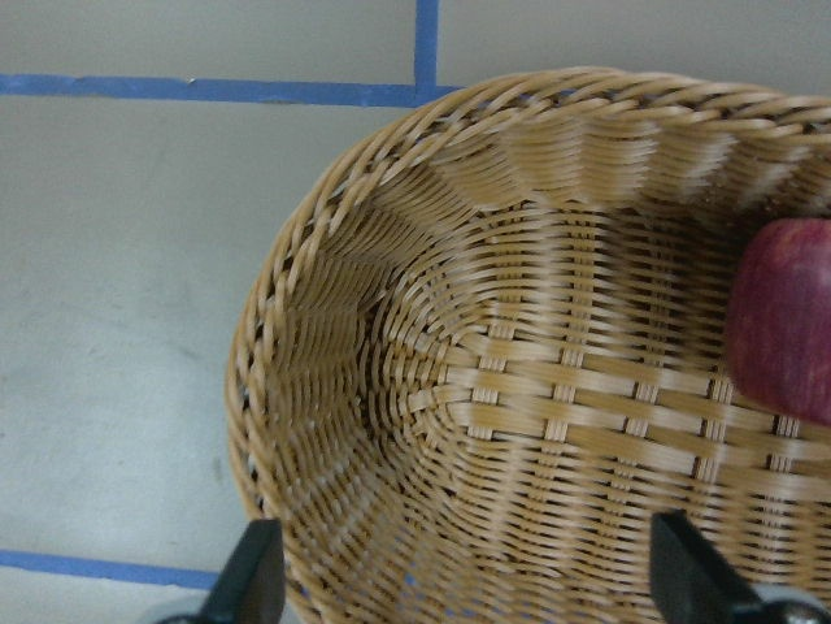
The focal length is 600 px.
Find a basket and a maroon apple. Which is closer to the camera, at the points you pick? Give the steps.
Basket: pixel (481, 382), depth ≈ 26.4 cm
Maroon apple: pixel (777, 337), depth ≈ 19.6 cm
Compare the depths: 19.6 < 26.4
Answer: maroon apple
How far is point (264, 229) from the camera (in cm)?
28.0
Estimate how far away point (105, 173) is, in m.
0.284
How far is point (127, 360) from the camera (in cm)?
29.1
